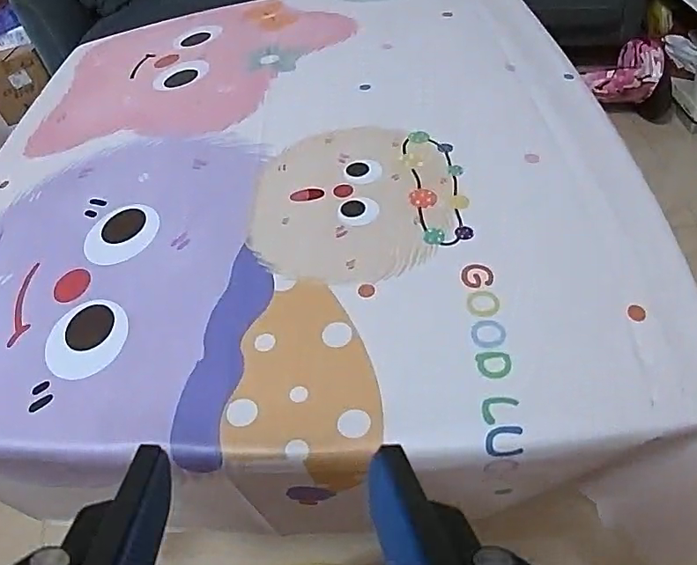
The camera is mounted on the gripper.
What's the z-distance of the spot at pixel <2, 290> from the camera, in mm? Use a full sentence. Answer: The distance from the camera to the spot at pixel <2, 290> is 382 mm.
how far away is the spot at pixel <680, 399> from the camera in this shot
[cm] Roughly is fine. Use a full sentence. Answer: Along the camera's viewing axis, the spot at pixel <680, 399> is 26 cm out.
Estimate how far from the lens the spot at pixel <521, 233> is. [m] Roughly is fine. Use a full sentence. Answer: The distance between the lens and the spot at pixel <521, 233> is 0.35 m.
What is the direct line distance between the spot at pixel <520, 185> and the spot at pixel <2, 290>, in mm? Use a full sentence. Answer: A straight line from the spot at pixel <520, 185> to the spot at pixel <2, 290> would be 423 mm long.
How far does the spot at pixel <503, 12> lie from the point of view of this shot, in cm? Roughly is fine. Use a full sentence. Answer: Looking through the camera, the spot at pixel <503, 12> is about 58 cm away.
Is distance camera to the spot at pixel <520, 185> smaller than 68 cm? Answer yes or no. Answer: yes
